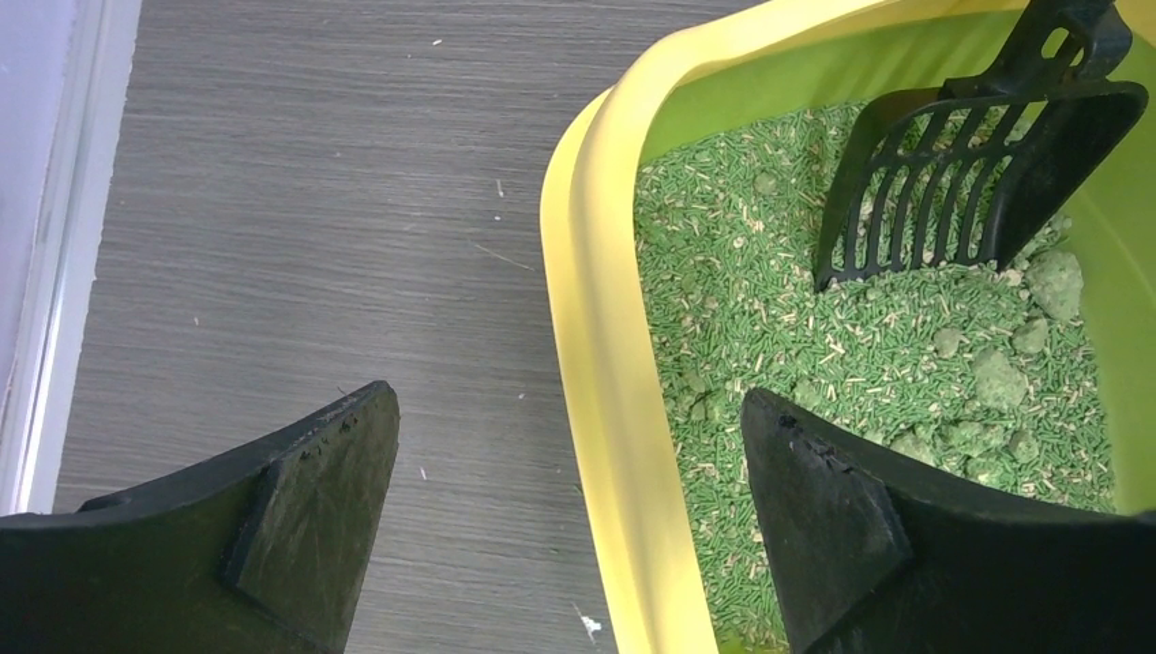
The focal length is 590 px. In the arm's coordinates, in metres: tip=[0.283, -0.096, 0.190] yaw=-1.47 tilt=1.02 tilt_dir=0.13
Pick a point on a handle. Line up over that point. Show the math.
Handle: pixel (1021, 71)
Going straight down, the gripper lands at: (582, 407)
Error right in the image ≈ 0.153 m
Error up in the image ≈ 0.112 m
Image right, in the arm's axes = (cos(yaw), sin(yaw)) = (cos(-1.47), sin(-1.47)) = (0.101, -0.995)
Image up, in the arm's axes = (-sin(yaw), cos(yaw)) = (0.995, 0.101)
Move = error right × image right + error up × image up = 0.153 × (0.101, -0.995) + 0.112 × (0.995, 0.101) = (0.127, -0.141) m
Target = tip + move = (0.283, -0.096) + (0.127, -0.141) = (0.410, -0.237) m
Distance to move = √(0.127² + (-0.141)²) = 0.190 m
Already lined up (within 0.02 m)? 0.190 ≥ 0.02, so no
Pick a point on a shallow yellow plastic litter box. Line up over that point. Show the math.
Shallow yellow plastic litter box: pixel (744, 81)
Going straight down, the gripper lands at: (582, 407)
Error right in the image ≈ 0.074 m
Error up in the image ≈ 0.145 m
Image right, in the arm's axes = (cos(yaw), sin(yaw)) = (cos(-1.47), sin(-1.47)) = (0.101, -0.995)
Image up, in the arm's axes = (-sin(yaw), cos(yaw)) = (0.995, 0.101)
Move = error right × image right + error up × image up = 0.074 × (0.101, -0.995) + 0.145 × (0.995, 0.101) = (0.152, -0.059) m
Target = tip + move = (0.283, -0.096) + (0.152, -0.059) = (0.435, -0.155) m
Distance to move = √(0.152² + (-0.059)²) = 0.163 m
Already lined up (within 0.02 m)? 0.163 ≥ 0.02, so no
